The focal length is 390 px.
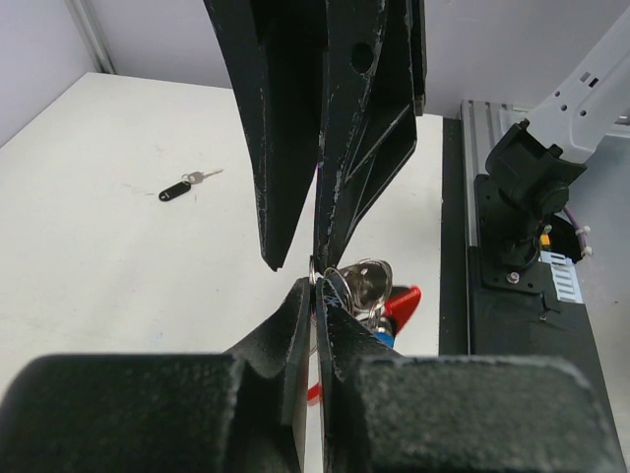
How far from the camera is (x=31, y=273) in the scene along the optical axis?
469mm

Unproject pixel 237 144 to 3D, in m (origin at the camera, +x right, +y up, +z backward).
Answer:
(-0.129, 0.159, -0.627)

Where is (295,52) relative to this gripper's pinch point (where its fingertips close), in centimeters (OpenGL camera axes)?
(-0.7, 9.1, 0.0)

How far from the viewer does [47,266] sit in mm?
476

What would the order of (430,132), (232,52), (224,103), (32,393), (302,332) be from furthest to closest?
(224,103), (430,132), (232,52), (302,332), (32,393)

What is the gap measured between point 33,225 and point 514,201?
2.006 ft

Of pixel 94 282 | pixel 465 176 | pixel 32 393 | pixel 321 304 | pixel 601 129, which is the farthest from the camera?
pixel 465 176

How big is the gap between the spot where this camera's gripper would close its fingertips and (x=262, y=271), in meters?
0.333

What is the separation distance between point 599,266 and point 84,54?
3.113ft

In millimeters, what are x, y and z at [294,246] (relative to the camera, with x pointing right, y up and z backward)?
(-29, -5, -499)

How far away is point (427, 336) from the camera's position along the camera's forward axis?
42.5 centimetres

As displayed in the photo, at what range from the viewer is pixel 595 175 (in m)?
0.583

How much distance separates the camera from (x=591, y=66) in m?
0.349

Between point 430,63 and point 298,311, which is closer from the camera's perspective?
point 298,311

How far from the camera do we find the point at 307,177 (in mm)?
174

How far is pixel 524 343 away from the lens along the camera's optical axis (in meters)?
0.414

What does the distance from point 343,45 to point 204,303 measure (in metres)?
0.377

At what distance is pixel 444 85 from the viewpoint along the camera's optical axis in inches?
27.34

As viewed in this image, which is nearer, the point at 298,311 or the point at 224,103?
the point at 298,311

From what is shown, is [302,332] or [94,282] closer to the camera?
[302,332]

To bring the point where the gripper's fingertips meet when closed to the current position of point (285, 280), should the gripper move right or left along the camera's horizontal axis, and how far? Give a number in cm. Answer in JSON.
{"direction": "left", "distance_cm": 3.6}

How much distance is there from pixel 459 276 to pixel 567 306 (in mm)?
123

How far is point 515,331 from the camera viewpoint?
1.386 feet

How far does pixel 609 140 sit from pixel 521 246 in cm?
33.1

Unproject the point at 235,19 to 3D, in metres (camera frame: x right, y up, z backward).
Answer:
(-0.029, 0.078, -0.135)

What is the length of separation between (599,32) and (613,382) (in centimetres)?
52.1

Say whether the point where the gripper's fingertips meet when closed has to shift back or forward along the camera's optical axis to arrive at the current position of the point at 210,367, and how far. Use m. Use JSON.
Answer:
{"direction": "back", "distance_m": 0.116}
